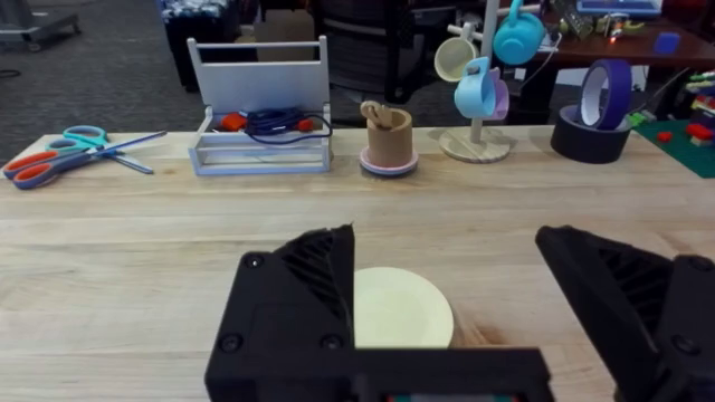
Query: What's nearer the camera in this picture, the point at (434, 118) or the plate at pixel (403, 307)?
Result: The plate at pixel (403, 307)
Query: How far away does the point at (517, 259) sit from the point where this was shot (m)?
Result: ~0.415m
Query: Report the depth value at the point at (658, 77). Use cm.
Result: ~275.4cm
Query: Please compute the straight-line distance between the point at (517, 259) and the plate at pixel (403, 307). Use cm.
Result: ~13.8cm
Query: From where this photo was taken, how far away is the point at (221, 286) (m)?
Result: ~0.392m
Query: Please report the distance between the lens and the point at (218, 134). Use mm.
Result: ~556mm
